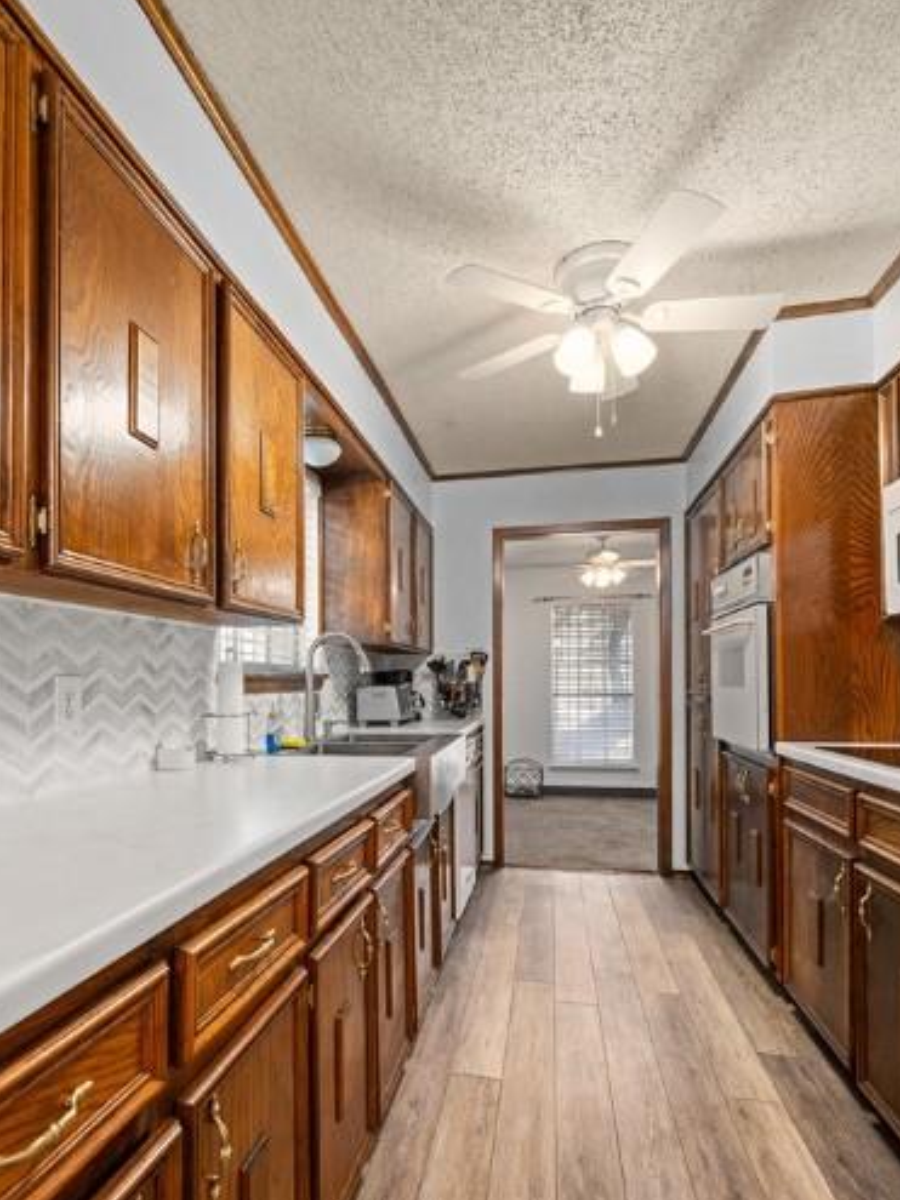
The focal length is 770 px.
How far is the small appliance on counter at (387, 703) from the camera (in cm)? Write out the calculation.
Opposite edges: (355, 700), (418, 700)
Physical size ≈ 30.8 cm
Apparent size = 418 - 355 = 63 px
Depth = focal length * physical size / apparent size = 770 * 30.8 / 63 = 376.4 cm
